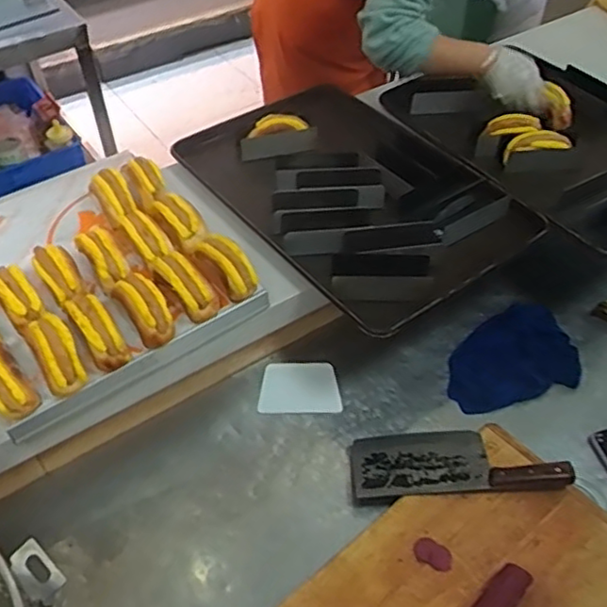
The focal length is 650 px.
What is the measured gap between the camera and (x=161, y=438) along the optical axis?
981mm

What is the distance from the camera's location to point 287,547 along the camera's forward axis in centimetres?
85.7

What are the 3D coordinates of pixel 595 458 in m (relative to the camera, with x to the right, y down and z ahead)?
(0.437, 0.232, 0.967)

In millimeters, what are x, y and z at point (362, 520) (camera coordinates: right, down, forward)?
(81, 298, 886)

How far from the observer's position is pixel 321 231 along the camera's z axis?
3.366 feet

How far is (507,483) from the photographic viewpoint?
893mm

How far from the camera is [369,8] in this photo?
119.6cm

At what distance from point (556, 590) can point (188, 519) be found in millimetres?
486

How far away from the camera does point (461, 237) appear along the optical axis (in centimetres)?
106.2

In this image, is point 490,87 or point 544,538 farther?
point 490,87

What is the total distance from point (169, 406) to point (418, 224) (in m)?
0.491

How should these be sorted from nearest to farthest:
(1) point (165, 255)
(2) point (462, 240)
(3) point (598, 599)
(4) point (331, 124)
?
(3) point (598, 599) → (1) point (165, 255) → (2) point (462, 240) → (4) point (331, 124)

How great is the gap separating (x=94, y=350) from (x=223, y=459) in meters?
0.263

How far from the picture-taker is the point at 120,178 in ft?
3.362

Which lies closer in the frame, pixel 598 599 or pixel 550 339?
pixel 598 599

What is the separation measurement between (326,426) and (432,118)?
2.311ft

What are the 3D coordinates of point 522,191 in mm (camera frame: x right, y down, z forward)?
(390, -199, 1151)

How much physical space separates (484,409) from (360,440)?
211 mm

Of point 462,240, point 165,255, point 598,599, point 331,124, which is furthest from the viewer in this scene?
point 331,124

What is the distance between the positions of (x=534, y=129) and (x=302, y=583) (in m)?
0.881

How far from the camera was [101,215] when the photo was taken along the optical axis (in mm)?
1060

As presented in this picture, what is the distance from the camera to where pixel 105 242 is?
0.924 meters

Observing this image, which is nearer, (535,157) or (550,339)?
(550,339)
